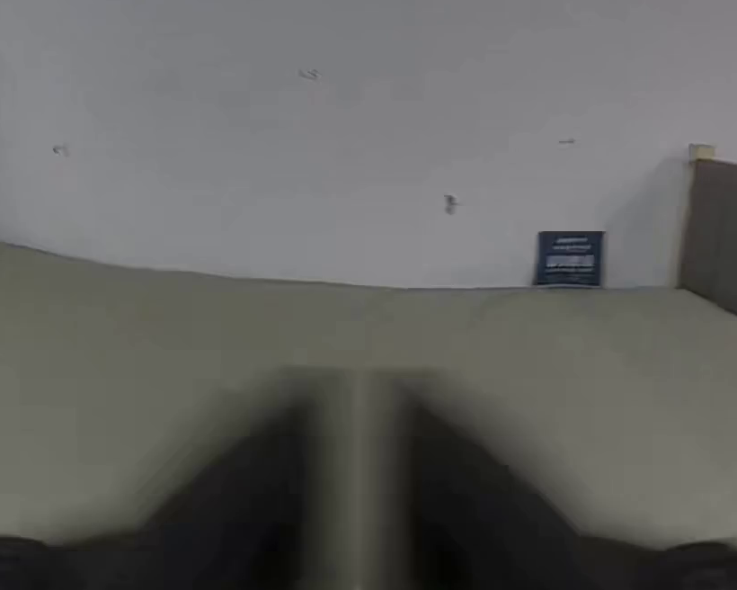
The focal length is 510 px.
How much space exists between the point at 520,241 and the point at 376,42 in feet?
1.873

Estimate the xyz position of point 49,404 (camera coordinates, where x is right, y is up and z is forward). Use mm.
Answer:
(-402, -165, 581)

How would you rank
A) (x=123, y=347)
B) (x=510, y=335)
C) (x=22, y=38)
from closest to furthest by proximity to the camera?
(x=123, y=347)
(x=510, y=335)
(x=22, y=38)

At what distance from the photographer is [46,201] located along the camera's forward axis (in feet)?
3.753

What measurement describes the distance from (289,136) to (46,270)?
0.651 metres

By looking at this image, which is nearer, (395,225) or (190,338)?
(190,338)

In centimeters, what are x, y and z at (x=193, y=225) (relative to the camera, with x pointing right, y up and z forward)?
(-41.3, 15.1, 115.8)

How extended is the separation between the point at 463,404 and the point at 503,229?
1.941ft

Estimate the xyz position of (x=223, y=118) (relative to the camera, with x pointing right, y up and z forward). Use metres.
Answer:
(-0.332, 0.387, 1.071)

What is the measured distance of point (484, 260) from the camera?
46.79 inches

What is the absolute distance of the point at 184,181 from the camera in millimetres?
1122

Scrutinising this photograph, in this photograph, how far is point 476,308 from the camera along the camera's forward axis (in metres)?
1.014

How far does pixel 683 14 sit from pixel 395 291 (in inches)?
38.89

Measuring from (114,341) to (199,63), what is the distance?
25.63 inches

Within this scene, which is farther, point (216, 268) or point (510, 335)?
point (216, 268)

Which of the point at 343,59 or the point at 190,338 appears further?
the point at 343,59

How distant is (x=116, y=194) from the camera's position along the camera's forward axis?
1.135m

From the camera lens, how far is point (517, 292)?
3.624ft

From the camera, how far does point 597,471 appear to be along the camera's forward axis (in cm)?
53.5

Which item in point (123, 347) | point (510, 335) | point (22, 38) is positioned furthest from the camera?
point (22, 38)

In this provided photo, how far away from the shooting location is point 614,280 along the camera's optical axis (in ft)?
3.971

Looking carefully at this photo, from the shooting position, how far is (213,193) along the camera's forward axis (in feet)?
3.713

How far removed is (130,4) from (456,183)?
0.883 metres
